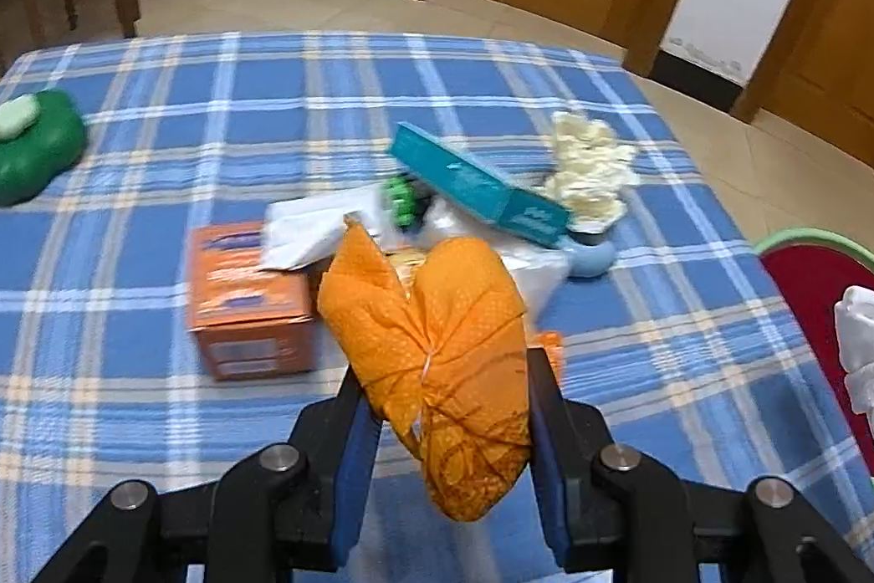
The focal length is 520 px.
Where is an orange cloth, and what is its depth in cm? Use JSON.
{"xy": [437, 356], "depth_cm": 9.8}
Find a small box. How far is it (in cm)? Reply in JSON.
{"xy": [252, 323], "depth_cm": 16.7}
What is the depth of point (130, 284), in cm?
21.0
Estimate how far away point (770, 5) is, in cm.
140.1
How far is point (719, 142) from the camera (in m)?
1.55
